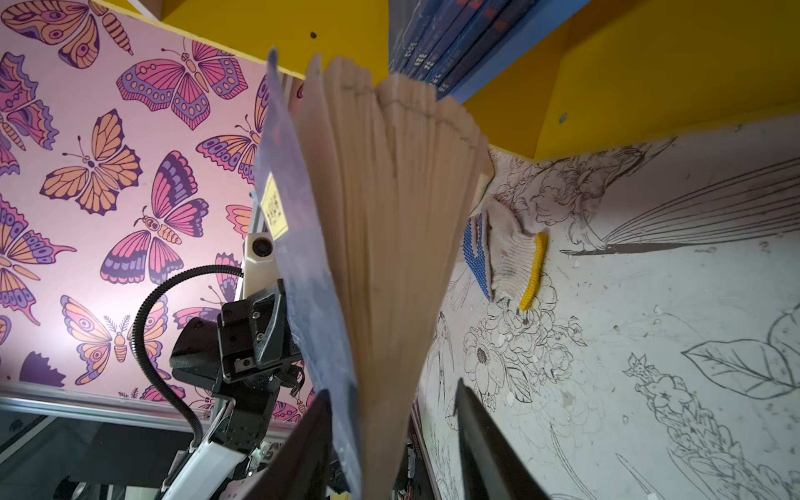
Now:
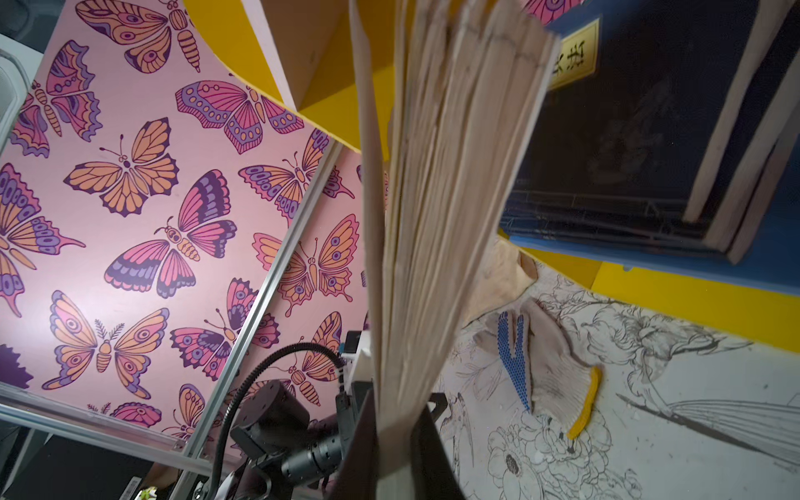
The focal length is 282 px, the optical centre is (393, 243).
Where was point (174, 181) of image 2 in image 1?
[138, 171]
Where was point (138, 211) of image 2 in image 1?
[113, 208]
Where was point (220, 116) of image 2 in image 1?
[164, 96]
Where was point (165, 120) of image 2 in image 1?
[114, 112]
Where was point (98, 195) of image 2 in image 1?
[73, 200]
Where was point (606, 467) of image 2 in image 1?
[553, 324]
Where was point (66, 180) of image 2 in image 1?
[42, 191]
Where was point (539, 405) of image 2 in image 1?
[498, 291]
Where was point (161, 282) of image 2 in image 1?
[152, 270]
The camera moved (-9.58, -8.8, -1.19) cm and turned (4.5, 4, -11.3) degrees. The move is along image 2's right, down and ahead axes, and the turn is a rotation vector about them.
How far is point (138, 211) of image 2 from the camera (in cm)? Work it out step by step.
In image 1: (113, 208)
Lens distortion: small
Without the rotation = (113, 208) rotated by (-4.5, -4, 11.3) degrees = (87, 169)
Shift in x = 87 − 138 = -51 px
Pixels from centre = 87 − 393 = -306 px
Depth = (focal length × move right − pixels from centre × move ahead) / shift = (282 × (-9.58) − (-306) × (-1.19)) / (-51) = (-2701.56 − 364.14) / (-51) = -3065.7 / (-51) = 60.1 cm
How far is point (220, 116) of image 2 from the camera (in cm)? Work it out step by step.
In image 1: (164, 96)
Lens distortion: small, but non-square pixels can throw off triangulation
Estimated depth ≈ 60.0 cm
